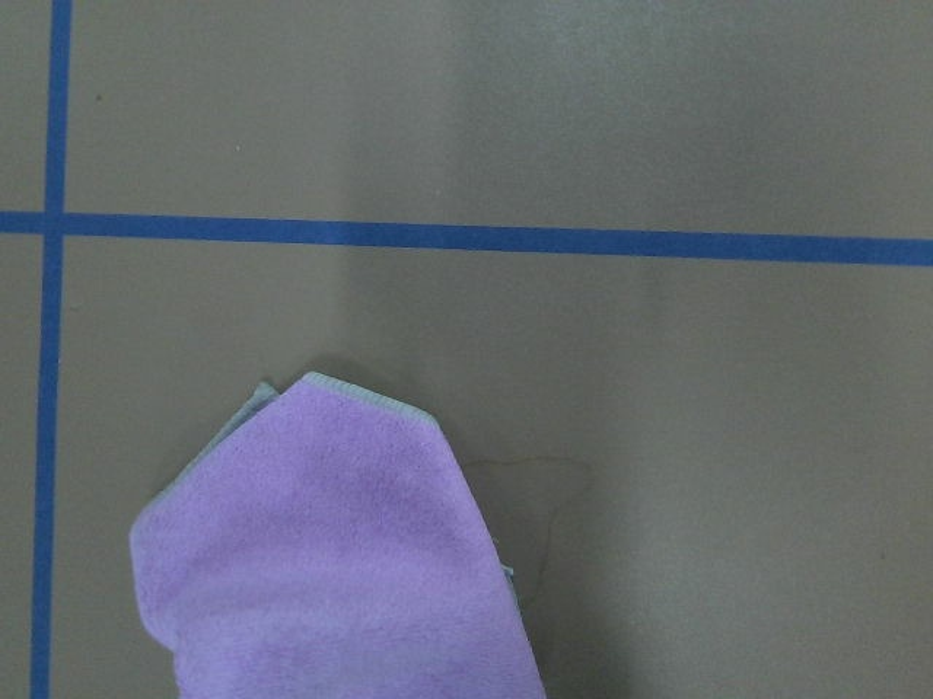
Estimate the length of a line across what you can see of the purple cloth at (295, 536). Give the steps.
Real span ~ 14.6 cm
Opposite edges: (131, 536), (489, 536)
Apparent span = 489 - 131 = 358 px
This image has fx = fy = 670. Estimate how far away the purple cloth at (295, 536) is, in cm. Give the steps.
Depth = focal length * real span / apparent span = 670 * 14.6 / 358 = 27.3 cm
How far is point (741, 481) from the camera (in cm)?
26.9
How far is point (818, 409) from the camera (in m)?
0.264
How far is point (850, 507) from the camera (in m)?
0.263
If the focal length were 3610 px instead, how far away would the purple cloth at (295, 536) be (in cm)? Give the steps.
Depth = focal length * real span / apparent span = 3610 * 14.6 / 358 = 147.2 cm
